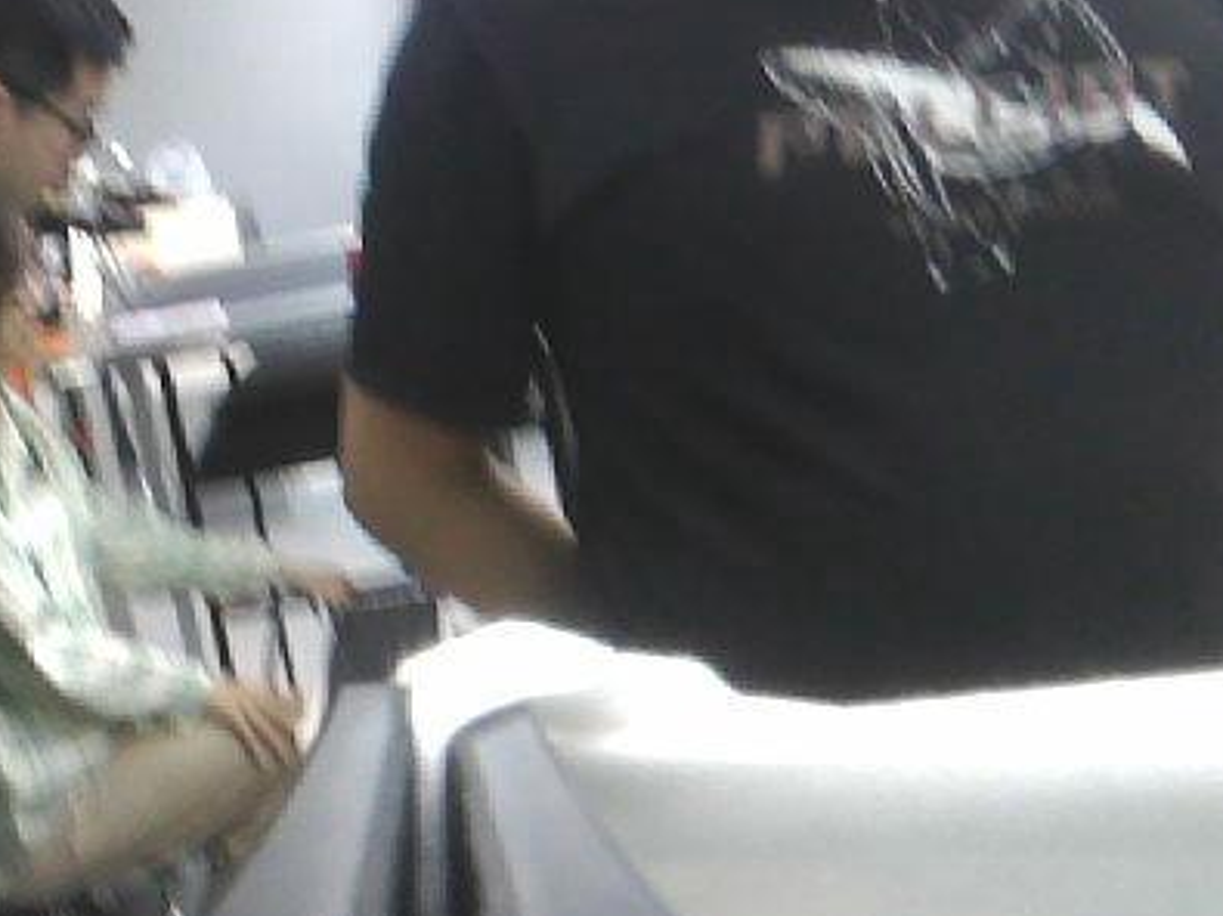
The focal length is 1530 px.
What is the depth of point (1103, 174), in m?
0.612
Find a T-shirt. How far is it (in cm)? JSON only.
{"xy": [908, 187], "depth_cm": 60.8}
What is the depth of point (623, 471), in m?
0.668
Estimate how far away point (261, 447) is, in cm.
226.8
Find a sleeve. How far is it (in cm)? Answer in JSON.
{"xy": [441, 345], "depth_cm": 68.7}
